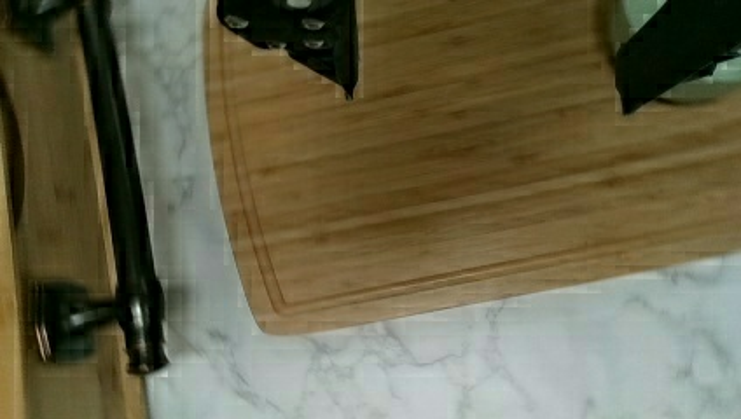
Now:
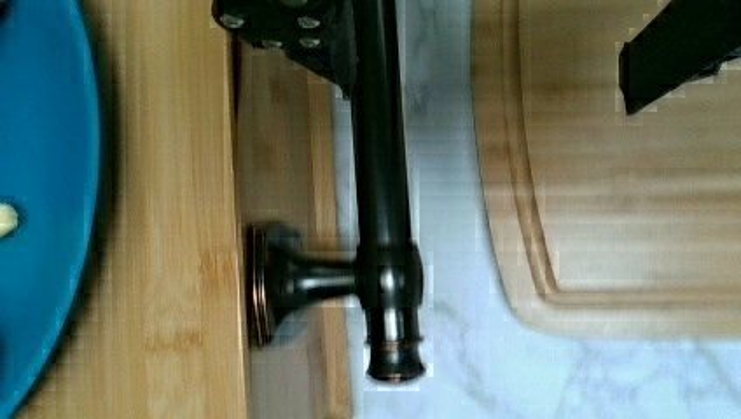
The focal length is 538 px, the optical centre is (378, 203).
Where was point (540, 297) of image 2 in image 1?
[275, 310]
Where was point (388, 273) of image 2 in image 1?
[136, 300]
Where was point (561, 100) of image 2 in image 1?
[275, 177]
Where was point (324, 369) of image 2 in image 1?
[120, 392]
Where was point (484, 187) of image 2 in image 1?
[231, 241]
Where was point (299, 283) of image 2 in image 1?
[73, 316]
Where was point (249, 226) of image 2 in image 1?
[31, 280]
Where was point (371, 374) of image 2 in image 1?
[130, 372]
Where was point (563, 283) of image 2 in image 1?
[288, 298]
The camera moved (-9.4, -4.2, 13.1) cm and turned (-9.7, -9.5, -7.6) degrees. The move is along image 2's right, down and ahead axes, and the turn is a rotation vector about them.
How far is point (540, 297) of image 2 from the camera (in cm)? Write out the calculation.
In image 1: (275, 310)
Lens distortion: small
Corrected for the turn = (275, 310) rotated by (9.7, 9.5, 7.6) degrees = (360, 208)
Parallax in x = 360 - 540 = -180 px
Pixels from centre = 360 - 378 = -18 px
Depth = (focal length × move right - pixels from centre × move ahead) / parallax = (538 × (-9.4) - (-18) × 13.1) / (-180) = (-5057.2 - (-235.8)) / (-180) = -4821.4 / (-180) = 26.8 cm
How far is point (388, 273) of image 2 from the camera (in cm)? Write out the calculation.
In image 1: (136, 300)
Lens distortion: small
Corrected for the turn = (136, 300) rotated by (9.7, 9.5, 7.6) degrees = (235, 180)
Parallax in x = 235 - 388 = -153 px
Pixels from centre = 235 - 378 = -143 px
Depth = (focal length × move right - pixels from centre × move ahead) / parallax = (538 × (-9.4) - (-143) × 13.1) / (-153) = (-5057.2 - (-1873.3)) / (-153) = -3183.9 / (-153) = 20.8 cm
